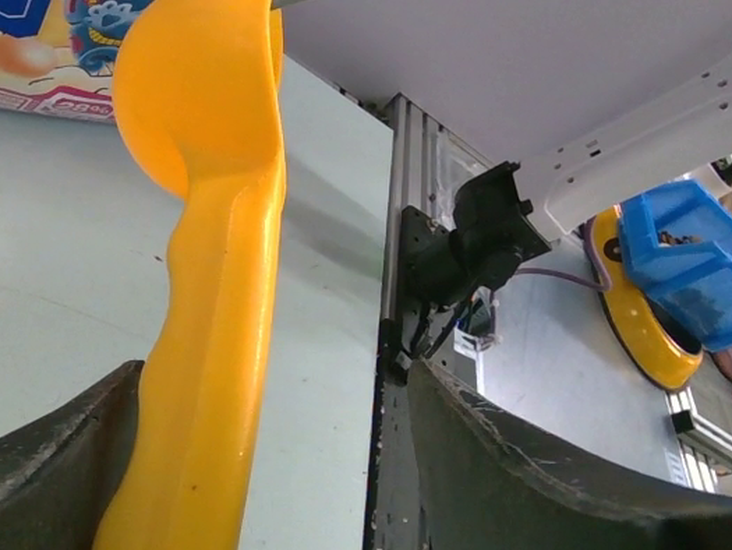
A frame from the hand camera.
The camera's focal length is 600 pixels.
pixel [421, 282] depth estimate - 606 millimeters.
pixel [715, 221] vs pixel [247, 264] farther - Pixel [715, 221].
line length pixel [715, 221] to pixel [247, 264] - 1055 millimeters.
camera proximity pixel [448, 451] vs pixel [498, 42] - Pixel [448, 451].
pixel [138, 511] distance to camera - 96 millimeters.
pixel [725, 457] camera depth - 888 millimeters.
